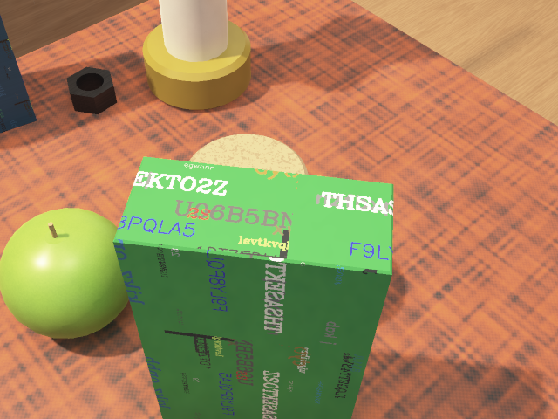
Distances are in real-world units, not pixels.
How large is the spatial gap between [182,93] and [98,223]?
0.162 meters

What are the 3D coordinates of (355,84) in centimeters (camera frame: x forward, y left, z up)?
(52.4, -6.1, 10.0)

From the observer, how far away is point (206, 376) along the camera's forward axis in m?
0.287

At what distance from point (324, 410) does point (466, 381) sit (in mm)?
106

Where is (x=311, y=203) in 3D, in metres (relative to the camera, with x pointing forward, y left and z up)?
(0.228, -0.011, 0.002)

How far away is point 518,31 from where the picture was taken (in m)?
1.840

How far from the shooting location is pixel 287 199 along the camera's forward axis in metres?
0.229

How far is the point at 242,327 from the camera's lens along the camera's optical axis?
249 mm

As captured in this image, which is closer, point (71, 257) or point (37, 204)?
point (71, 257)

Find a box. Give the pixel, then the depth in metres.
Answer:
(255, 287), 0.227 metres

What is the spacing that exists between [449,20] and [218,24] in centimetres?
155.0

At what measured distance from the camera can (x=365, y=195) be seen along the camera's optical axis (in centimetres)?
23.1

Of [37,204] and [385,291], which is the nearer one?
[385,291]

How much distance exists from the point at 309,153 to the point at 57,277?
0.690 feet

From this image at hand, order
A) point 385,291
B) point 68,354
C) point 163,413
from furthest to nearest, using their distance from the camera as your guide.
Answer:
point 68,354
point 163,413
point 385,291

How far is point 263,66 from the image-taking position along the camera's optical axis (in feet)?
1.754

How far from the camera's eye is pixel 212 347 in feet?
0.869

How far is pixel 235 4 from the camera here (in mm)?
589
